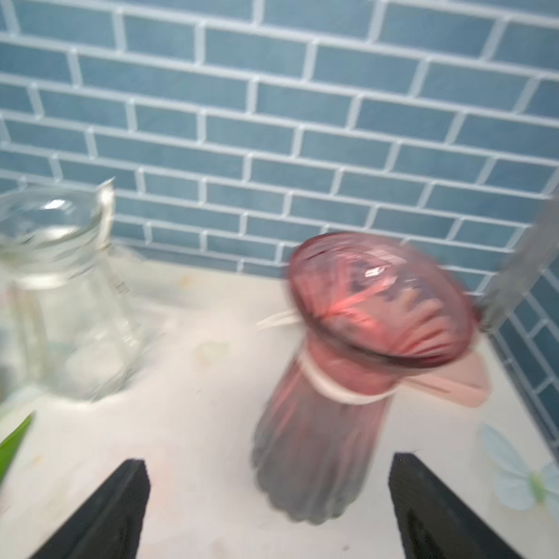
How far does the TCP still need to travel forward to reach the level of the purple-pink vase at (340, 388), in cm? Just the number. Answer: 7.6
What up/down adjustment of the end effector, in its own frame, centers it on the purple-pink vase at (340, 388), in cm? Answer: down by 4.0
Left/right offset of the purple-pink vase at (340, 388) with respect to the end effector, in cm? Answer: right by 4.5
